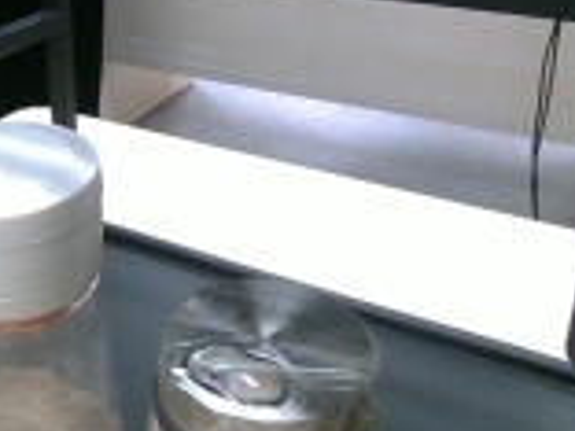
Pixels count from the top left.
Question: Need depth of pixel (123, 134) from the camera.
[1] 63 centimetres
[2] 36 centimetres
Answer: [1] 63 centimetres

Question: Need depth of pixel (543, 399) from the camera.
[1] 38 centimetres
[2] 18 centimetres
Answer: [1] 38 centimetres

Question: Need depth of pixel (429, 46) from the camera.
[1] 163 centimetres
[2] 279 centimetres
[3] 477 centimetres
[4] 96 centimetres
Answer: [1] 163 centimetres

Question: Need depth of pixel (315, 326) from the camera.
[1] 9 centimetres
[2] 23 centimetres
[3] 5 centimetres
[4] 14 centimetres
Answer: [2] 23 centimetres

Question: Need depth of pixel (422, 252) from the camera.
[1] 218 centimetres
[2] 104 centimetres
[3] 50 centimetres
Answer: [3] 50 centimetres

